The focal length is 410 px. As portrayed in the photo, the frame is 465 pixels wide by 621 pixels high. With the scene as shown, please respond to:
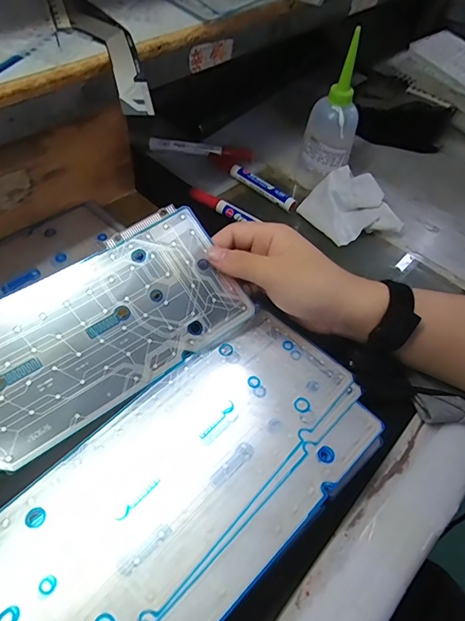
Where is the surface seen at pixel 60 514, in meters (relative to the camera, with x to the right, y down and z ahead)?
(-0.107, 0.127, 0.256)

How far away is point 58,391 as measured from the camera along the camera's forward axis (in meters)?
0.292

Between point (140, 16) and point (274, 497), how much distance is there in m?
0.374

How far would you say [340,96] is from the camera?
1.538 ft

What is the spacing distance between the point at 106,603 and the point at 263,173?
512 mm

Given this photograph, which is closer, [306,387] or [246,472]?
[246,472]

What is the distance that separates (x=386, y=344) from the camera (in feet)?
1.111

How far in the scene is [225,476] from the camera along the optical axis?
0.906 ft

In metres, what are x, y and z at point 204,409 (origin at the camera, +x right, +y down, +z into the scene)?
(-0.021, 0.073, 0.305)

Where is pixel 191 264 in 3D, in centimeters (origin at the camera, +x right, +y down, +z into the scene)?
(-3.4, -3.8, 33.9)

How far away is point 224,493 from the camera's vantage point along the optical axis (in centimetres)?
27.0

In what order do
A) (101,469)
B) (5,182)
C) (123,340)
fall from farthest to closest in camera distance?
(5,182), (123,340), (101,469)

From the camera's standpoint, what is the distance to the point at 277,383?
0.323 m

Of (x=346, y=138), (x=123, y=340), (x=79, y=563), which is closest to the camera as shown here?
(x=79, y=563)

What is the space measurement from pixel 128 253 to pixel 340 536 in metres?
0.270

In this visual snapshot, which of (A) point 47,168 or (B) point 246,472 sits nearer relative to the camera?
(B) point 246,472

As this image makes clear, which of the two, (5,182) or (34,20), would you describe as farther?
(5,182)

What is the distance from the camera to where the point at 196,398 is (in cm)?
30.9

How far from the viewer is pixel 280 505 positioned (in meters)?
0.268

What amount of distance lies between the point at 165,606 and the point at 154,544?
0.032 meters

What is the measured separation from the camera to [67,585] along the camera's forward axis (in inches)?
9.23

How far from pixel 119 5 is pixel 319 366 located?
1.091 feet

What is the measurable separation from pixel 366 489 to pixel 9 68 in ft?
1.292
